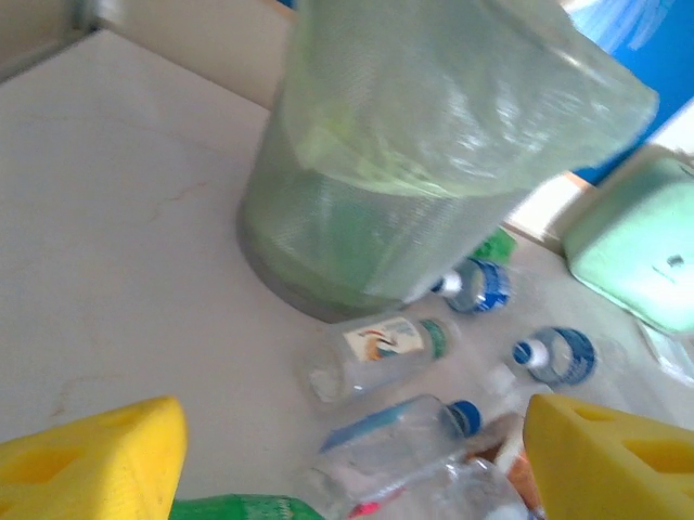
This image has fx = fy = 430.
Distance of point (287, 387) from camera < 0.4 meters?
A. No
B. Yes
B. Yes
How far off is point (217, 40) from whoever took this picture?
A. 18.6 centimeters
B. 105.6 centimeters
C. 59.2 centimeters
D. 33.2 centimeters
C. 59.2 centimeters
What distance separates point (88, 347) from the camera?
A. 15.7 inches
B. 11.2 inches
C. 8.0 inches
B. 11.2 inches
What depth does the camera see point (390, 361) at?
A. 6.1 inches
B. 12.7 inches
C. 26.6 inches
B. 12.7 inches
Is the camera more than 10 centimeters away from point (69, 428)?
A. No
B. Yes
A. No
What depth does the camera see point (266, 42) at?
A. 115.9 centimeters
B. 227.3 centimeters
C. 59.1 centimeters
C. 59.1 centimeters
